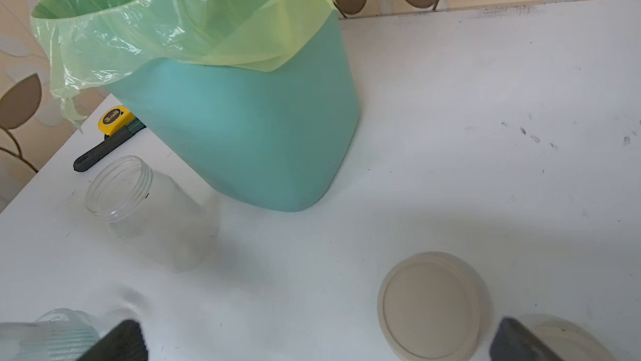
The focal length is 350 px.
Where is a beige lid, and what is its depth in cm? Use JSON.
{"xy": [428, 296], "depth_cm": 29.3}
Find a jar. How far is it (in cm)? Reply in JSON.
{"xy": [157, 222], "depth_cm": 34.8}
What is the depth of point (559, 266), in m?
0.284
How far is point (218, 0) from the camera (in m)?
0.215
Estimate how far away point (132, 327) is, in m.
0.093
